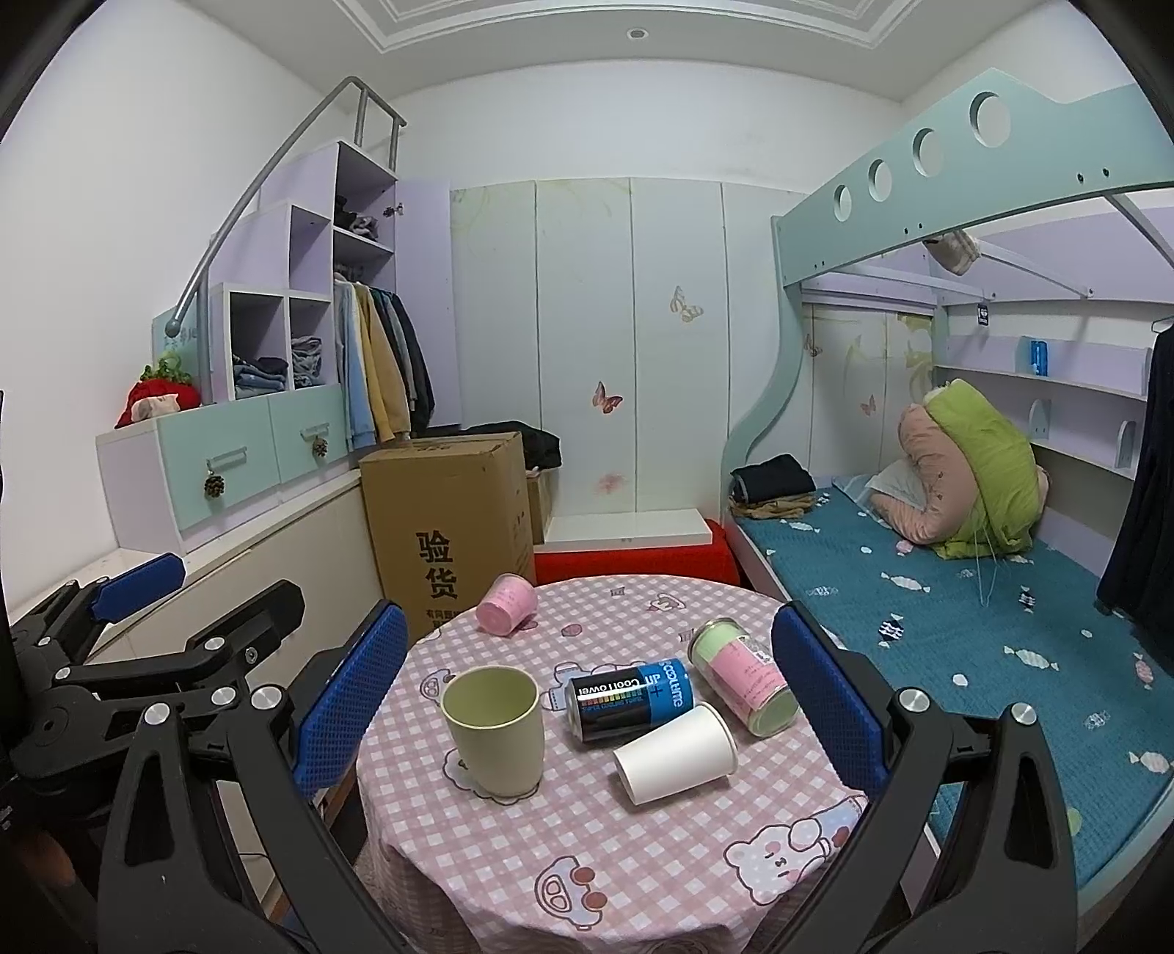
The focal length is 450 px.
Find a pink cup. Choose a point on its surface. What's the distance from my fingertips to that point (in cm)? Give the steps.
Where the fingertips would meet: at (589, 602), depth: about 12.9 cm
Pink cup: at (511, 597), depth: about 58.0 cm
Ahead = object depth - fingertip depth = 58.0 - 12.9 = 45.1 cm
Right of the fingertips: about -9.9 cm
Down from the fingertips: about 12.2 cm
Straight-line distance = sqrt(ahead^2 + right^2 + down^2) = sqrt(45.1^2 + (-9.9)^2 + 12.2^2) = 47.8 cm
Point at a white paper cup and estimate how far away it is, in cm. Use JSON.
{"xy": [690, 750], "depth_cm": 30.2}
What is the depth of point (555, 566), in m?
1.633
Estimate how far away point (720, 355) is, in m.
1.804
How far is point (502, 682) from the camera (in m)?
0.349
